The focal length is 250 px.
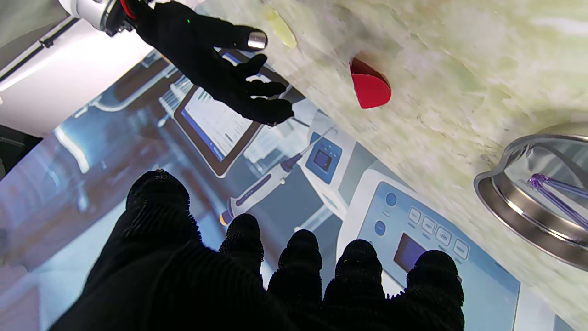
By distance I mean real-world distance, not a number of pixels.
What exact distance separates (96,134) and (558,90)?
127.8 cm

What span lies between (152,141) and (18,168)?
0.650 m

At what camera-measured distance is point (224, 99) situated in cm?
27.7

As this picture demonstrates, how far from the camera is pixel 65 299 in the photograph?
75.9cm

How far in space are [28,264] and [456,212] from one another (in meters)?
1.288

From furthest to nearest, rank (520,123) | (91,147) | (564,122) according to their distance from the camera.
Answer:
(91,147) → (520,123) → (564,122)

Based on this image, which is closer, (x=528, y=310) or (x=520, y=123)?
(x=520, y=123)

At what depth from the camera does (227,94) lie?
27.4 centimetres

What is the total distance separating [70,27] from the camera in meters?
1.197

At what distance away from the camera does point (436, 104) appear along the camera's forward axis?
0.837 ft

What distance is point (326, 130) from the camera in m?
0.740

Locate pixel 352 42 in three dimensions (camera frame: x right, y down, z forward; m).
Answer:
(0.071, -0.142, 0.294)

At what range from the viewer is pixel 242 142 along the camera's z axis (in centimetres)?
80.9

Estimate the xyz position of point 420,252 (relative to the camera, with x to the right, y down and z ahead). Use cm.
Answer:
(28.5, 19.4, 55.4)

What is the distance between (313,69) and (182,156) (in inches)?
23.25

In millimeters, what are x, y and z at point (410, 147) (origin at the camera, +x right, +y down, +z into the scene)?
(187, -27, 394)

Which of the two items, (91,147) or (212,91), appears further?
(91,147)

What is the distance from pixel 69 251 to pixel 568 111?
1182 mm

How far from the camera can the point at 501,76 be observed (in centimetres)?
17.2

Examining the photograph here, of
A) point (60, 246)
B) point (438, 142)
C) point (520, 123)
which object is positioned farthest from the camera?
point (60, 246)

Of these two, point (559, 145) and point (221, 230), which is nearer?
point (559, 145)

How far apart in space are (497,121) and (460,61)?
61mm

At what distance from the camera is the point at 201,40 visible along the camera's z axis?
0.230 meters
